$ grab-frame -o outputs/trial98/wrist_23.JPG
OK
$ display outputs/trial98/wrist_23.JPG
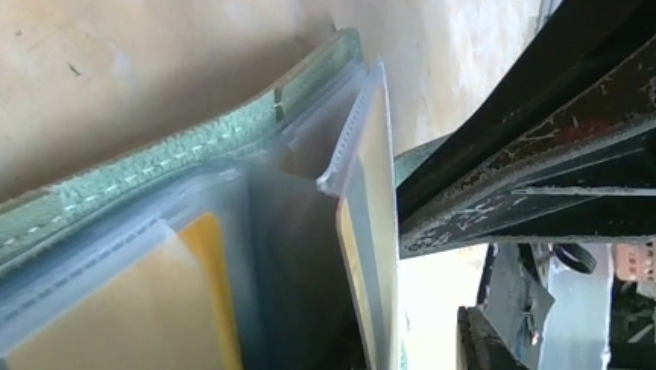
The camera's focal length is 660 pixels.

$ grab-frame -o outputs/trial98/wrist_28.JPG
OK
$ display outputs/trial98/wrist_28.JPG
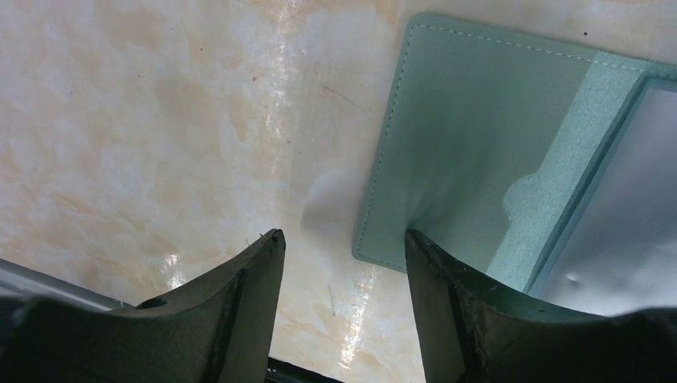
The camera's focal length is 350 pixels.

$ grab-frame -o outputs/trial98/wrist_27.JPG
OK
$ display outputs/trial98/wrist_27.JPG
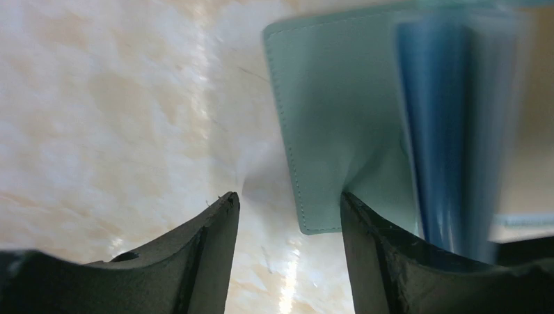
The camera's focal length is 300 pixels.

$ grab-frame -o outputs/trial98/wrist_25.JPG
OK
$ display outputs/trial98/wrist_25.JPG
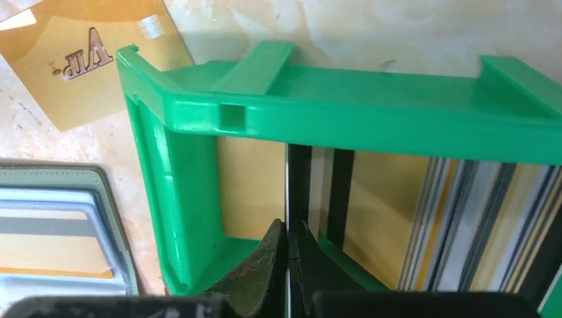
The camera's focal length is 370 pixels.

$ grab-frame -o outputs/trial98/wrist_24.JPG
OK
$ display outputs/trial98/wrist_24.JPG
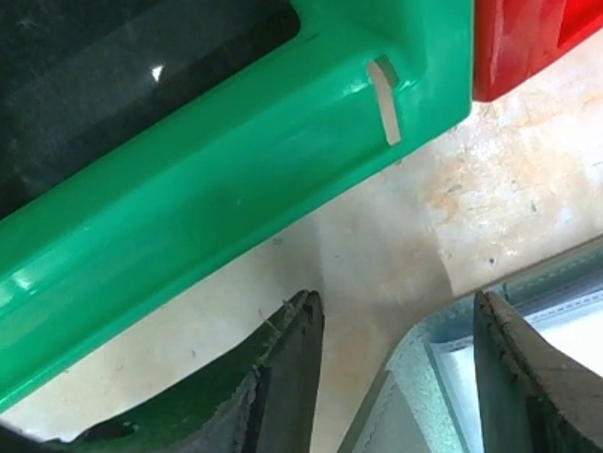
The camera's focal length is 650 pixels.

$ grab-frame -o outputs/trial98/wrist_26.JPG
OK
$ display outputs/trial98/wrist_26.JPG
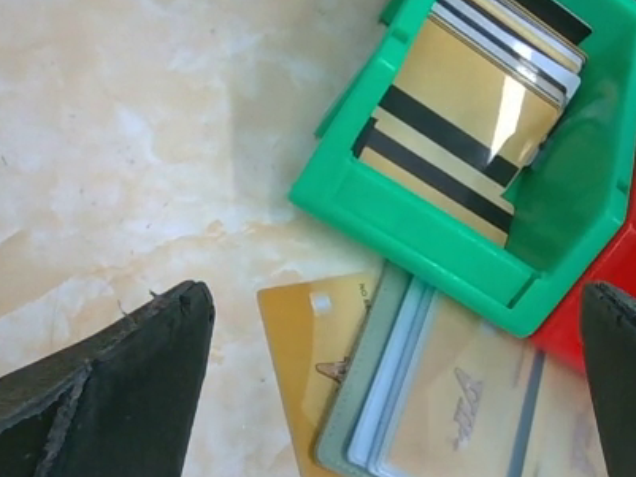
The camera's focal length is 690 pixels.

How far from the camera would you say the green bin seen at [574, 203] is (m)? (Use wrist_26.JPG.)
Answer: approximately 0.286 meters
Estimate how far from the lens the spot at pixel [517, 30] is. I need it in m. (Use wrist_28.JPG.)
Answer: approximately 0.112 meters
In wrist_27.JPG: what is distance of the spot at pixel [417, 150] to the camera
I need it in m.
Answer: approximately 0.129 meters
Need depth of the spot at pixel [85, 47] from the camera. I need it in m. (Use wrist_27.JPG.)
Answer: approximately 0.143 meters
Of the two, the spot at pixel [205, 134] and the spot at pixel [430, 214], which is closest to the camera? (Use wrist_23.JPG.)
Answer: the spot at pixel [205, 134]
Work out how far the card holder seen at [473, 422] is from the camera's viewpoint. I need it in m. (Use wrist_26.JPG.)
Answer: approximately 0.293 meters
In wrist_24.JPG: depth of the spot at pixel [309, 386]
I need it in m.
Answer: approximately 0.127 meters
